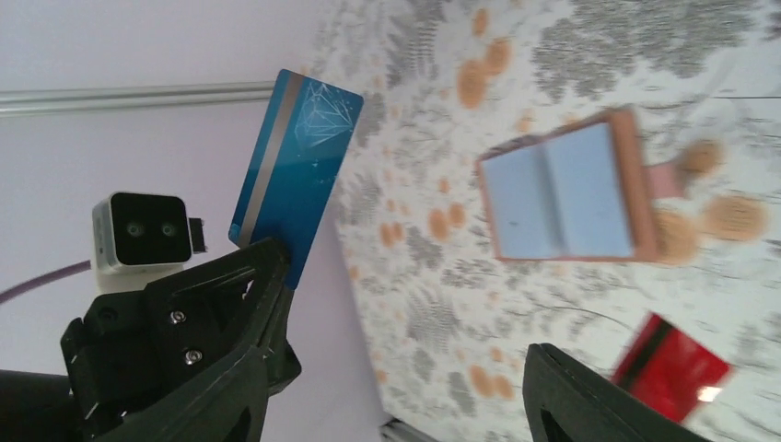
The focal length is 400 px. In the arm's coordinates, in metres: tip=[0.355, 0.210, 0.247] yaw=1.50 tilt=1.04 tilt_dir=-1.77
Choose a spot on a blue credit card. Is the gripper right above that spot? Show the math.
Blue credit card: pixel (313, 112)
Where the gripper would land: right of the picture
Error right in the picture ≈ -0.097 m
Error up in the picture ≈ 0.054 m
Picture right, in the arm's axes = (cos(yaw), sin(yaw)) = (cos(1.50), sin(1.50)) = (0.071, 0.997)
Picture up, in the arm's axes = (-sin(yaw), cos(yaw)) = (-0.997, 0.071)
Move = error right * picture right + error up * picture up = -0.097 * (0.071, 0.997) + 0.054 * (-0.997, 0.071) = (-0.061, -0.093) m
New position = tip + move = (0.355, 0.210) + (-0.061, -0.093) = (0.294, 0.117) m
Distance to move = sqrt((-0.061)^2 + (-0.093)^2) = 0.111 m
Lined up (within 0.02 m)? 0.111 >= 0.02, so no
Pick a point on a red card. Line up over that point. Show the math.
Red card: pixel (670, 373)
Where the gripper would land: right of the picture
Error right in the picture ≈ -0.037 m
Error up in the picture ≈ -0.131 m
Picture right, in the arm's axes = (cos(yaw), sin(yaw)) = (cos(1.50), sin(1.50)) = (0.071, 0.997)
Picture up, in the arm's axes = (-sin(yaw), cos(yaw)) = (-0.997, 0.071)
Move = error right * picture right + error up * picture up = -0.037 * (0.071, 0.997) + (-0.131) * (-0.997, 0.071) = (0.128, -0.046) m
New position = tip + move = (0.355, 0.210) + (0.128, -0.046) = (0.483, 0.164) m
Distance to move = sqrt(0.128^2 + (-0.046)^2) = 0.136 m
Lined up before the move (within 0.02 m)? 0.136 >= 0.02, so no
